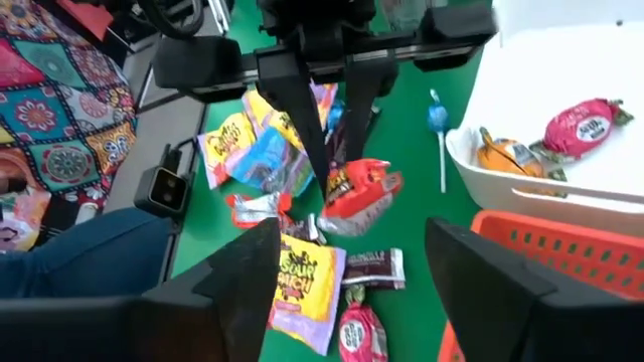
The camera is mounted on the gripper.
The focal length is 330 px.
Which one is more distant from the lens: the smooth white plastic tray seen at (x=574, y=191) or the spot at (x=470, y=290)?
The smooth white plastic tray seen at (x=574, y=191)
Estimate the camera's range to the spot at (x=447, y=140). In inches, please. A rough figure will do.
8 in
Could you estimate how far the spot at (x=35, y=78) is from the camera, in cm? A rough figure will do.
189 cm
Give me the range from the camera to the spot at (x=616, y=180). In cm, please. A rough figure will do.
21 cm
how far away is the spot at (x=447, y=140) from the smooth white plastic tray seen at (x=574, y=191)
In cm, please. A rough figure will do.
7 cm
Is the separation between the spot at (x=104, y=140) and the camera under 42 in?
Nope
